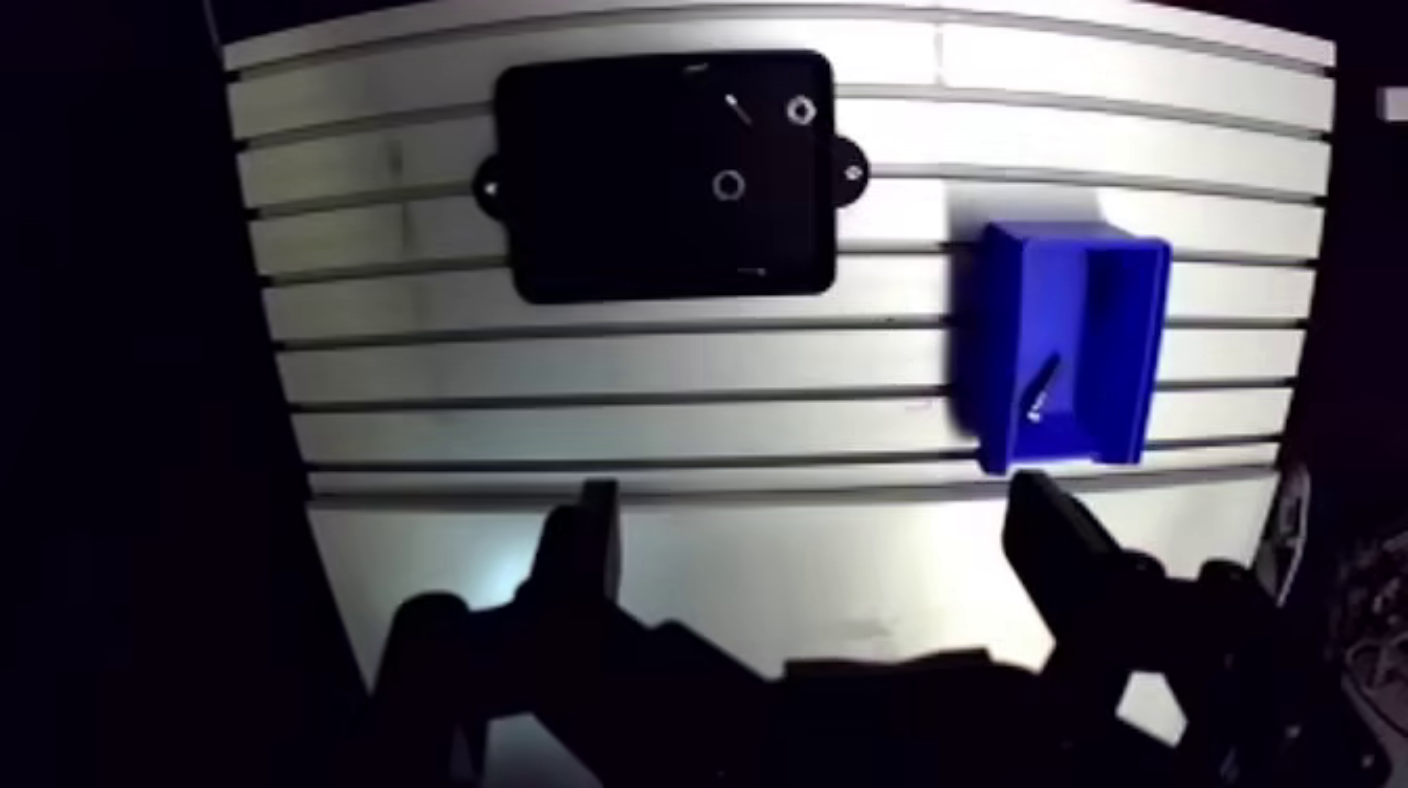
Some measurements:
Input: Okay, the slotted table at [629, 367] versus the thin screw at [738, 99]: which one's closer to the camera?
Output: It looks like the thin screw is nearer.
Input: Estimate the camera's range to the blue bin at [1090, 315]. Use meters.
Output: Depth: 0.495 m.
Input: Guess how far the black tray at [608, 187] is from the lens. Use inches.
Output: The depth is 18.9 in.
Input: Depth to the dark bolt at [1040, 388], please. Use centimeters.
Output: Maybe 51.6 cm.
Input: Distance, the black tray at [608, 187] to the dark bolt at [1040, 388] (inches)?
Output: It comes to 12.6 in.
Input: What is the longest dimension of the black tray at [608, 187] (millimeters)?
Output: Around 240 mm, longest side.
